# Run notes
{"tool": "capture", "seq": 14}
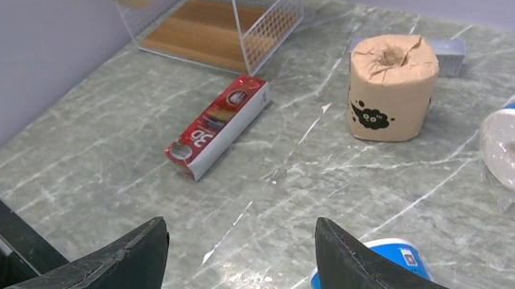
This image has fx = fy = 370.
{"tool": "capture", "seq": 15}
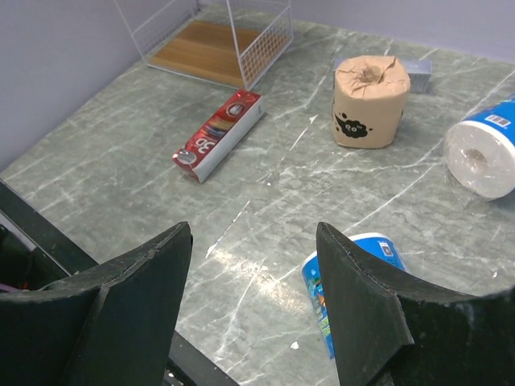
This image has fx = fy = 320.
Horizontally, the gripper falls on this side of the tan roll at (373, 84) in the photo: left
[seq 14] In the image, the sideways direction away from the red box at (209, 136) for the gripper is right.
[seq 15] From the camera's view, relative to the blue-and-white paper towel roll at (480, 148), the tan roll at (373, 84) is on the left.
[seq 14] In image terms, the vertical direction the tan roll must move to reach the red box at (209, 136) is down.
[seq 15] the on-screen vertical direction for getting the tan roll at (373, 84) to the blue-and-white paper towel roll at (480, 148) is down
